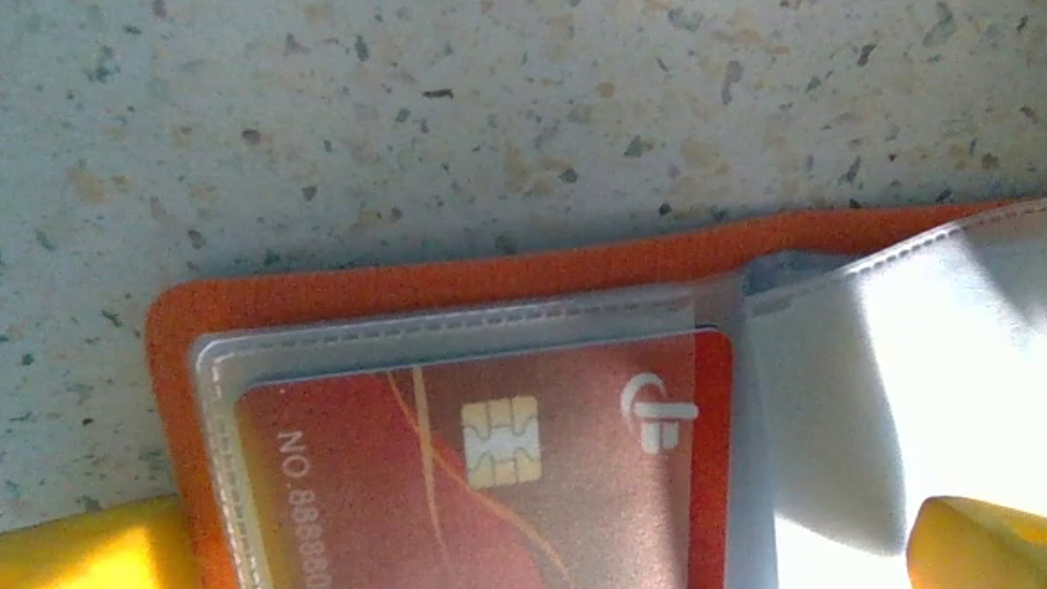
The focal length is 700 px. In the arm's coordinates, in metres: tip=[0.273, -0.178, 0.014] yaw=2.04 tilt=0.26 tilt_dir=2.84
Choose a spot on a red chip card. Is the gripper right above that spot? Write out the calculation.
Red chip card: at (489, 519)
Spot straight below the gripper: (560, 532)
Gap right in the picture ~ -0.009 m
Gap up in the picture ~ 0.008 m
Picture right, in the arm's axes = (cos(yaw), sin(yaw)) = (cos(2.04), sin(2.04)) = (-0.452, 0.892)
Picture up, in the arm's axes = (-sin(yaw), cos(yaw)) = (-0.892, -0.452)
Move = gap right * picture right + gap up * picture up = -0.009 * (-0.452, 0.892) + 0.008 * (-0.892, -0.452) = (-0.003, -0.012) m
Goal = tip + move = (0.273, -0.178) + (-0.003, -0.012) = (0.270, -0.190) m
Length of the move = sqrt((-0.003)**2 + (-0.012)**2) = 0.012 m
Lined up (within 0.02 m)? 0.012 < 0.02, so yes
